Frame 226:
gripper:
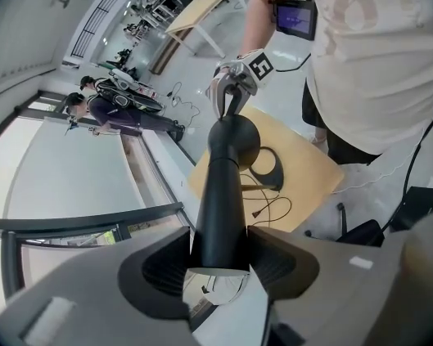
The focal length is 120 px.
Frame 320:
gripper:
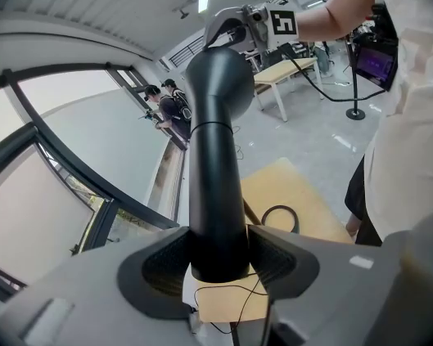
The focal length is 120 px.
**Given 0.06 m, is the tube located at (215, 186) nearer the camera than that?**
No.

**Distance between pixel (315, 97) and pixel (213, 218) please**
About 3.024 m.

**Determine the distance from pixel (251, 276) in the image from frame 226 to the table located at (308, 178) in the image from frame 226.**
Approximately 0.888 m.

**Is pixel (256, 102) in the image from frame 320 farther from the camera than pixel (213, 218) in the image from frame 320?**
Yes.

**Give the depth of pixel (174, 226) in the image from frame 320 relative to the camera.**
1.165 m.

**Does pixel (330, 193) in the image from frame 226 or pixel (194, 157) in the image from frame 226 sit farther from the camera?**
Pixel (194, 157) in the image from frame 226 is the more distant one.

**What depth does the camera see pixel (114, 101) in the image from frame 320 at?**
Looks like 1.260 m.

